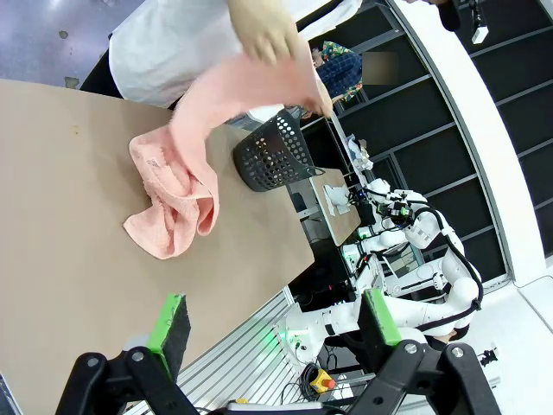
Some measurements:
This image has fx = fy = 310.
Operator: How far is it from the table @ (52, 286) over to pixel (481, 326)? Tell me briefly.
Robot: Around 395.9 centimeters.
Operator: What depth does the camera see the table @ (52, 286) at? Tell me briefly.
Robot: Maybe 36.8 centimeters.
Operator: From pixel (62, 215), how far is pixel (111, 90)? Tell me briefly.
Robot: About 44.3 centimeters, straight-line.
